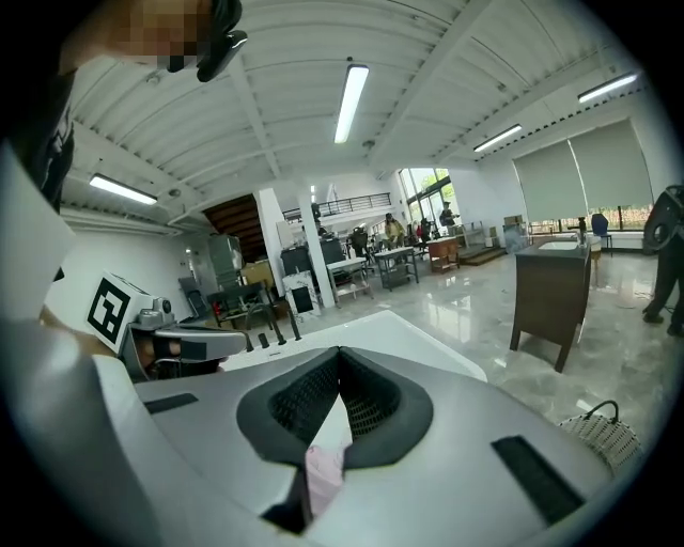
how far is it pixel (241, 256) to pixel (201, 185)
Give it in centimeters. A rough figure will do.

176 centimeters.

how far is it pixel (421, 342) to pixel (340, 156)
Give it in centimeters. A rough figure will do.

352 centimeters.

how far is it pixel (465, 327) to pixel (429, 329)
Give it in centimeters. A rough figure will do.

39 centimeters.

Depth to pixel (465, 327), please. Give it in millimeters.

1394 millimeters.

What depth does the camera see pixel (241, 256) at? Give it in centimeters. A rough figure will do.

342 centimeters.

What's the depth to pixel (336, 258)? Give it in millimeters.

3302 millimeters.

